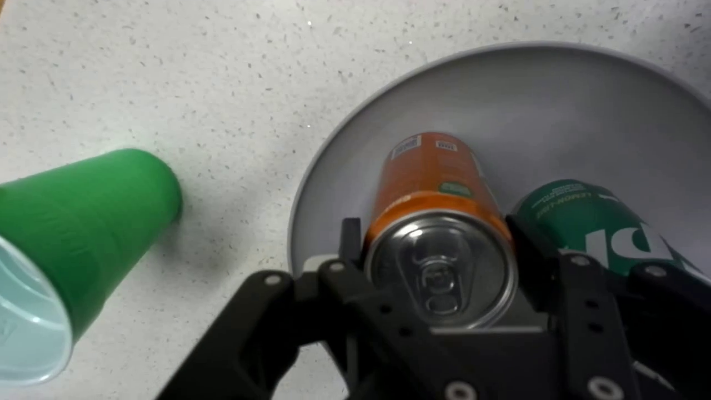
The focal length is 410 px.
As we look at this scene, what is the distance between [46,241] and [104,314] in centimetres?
19.0

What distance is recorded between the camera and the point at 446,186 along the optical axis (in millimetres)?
151

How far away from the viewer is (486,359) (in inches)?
3.50

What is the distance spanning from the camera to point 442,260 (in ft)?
0.469

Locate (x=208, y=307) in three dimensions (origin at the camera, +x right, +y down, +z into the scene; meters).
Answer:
(-0.111, 0.079, 0.300)

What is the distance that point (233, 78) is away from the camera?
0.228 meters

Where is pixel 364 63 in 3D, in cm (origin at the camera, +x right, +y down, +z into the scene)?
(0.3, -7.3, 21.7)

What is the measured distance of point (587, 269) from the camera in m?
0.120

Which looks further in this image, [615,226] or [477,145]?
[477,145]

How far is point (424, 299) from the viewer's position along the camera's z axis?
147 mm

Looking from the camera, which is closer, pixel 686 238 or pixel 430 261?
pixel 430 261

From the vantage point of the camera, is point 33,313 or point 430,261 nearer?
point 430,261

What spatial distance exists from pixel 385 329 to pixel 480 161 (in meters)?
0.159

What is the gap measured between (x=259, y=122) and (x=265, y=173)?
0.102 feet

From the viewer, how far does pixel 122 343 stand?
0.328 meters

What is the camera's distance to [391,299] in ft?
0.328

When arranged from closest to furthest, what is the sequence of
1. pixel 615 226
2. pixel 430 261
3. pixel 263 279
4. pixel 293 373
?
pixel 263 279
pixel 430 261
pixel 615 226
pixel 293 373

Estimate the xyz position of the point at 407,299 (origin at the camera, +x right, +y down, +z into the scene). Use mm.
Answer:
(18, 36, 148)

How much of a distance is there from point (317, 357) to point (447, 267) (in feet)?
0.643

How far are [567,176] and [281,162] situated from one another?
6.41 inches

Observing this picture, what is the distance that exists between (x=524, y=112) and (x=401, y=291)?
0.125m

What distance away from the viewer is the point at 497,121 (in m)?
0.217

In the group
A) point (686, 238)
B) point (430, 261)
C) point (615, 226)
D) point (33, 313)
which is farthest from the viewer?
point (686, 238)
